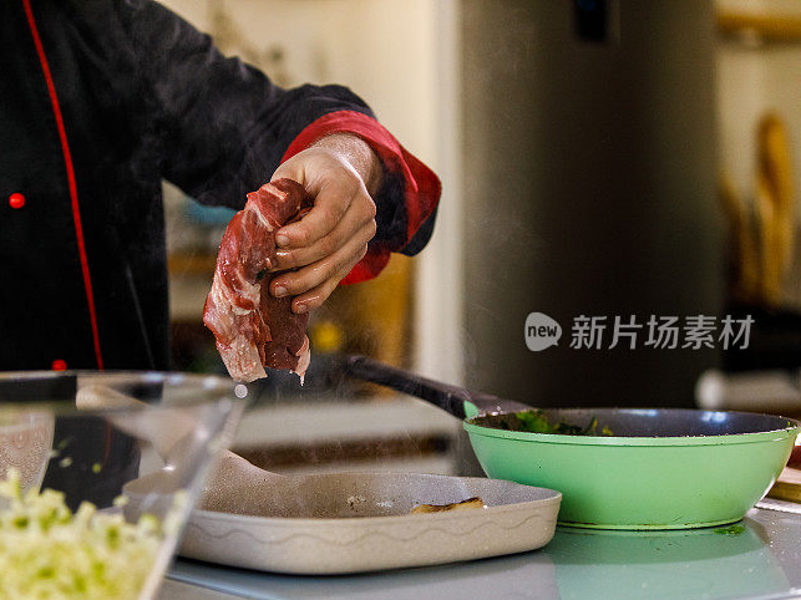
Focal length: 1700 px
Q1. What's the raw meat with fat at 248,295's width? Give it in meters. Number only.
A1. 0.07

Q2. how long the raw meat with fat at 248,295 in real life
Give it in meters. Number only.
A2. 0.15

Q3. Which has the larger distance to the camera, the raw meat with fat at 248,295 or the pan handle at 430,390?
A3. pan handle

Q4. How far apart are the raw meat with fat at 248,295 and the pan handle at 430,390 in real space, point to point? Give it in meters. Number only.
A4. 0.27

